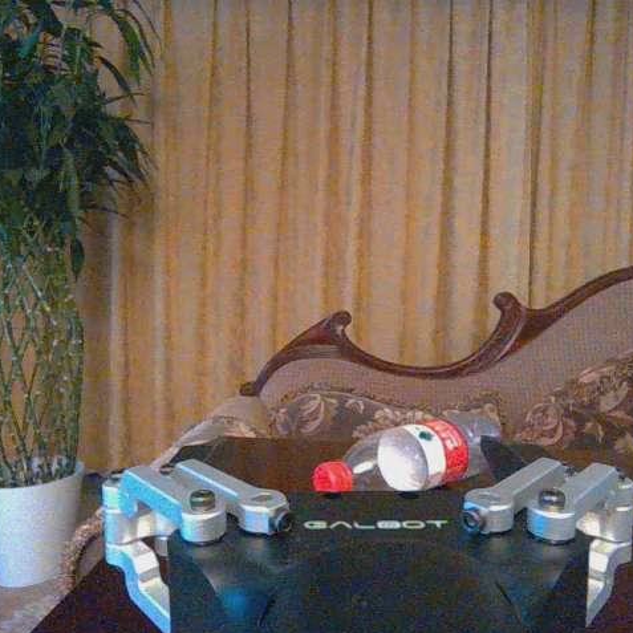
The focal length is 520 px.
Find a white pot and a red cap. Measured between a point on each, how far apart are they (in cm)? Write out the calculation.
White pot: pixel (28, 520), depth ~ 165.5 cm
Red cap: pixel (332, 477), depth ~ 42.5 cm
Difference across the image ~ 109.7 cm
Depth difference = 165.5 - 42.5 = 123.0 cm
Total distance = sqrt(difference across the image**2 + depth difference**2) = sqrt(109.7**2 + 123.0**2) = 164.8 cm
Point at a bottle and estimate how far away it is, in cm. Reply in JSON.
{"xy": [429, 454], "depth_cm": 46.2}
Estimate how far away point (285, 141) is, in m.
2.281
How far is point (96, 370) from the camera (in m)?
2.375
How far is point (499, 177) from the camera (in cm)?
220.4
